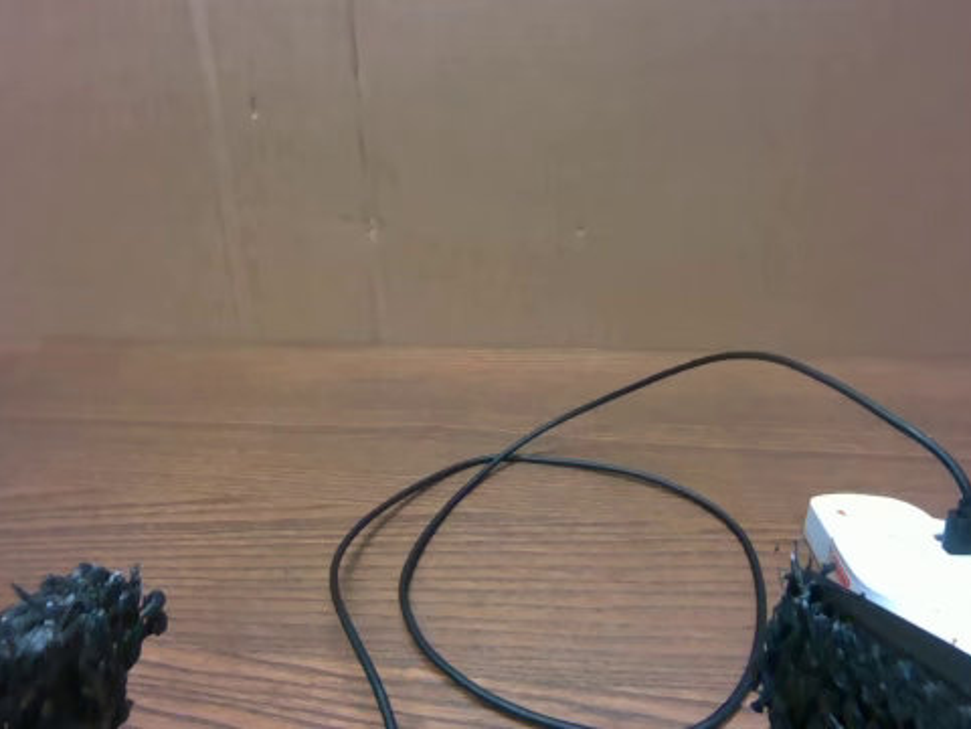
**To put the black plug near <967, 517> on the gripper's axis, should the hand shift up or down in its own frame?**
Down.

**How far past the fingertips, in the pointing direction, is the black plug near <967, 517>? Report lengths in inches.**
6.0 inches.

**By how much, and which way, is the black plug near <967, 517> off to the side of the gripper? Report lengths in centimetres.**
Right 21.3 centimetres.

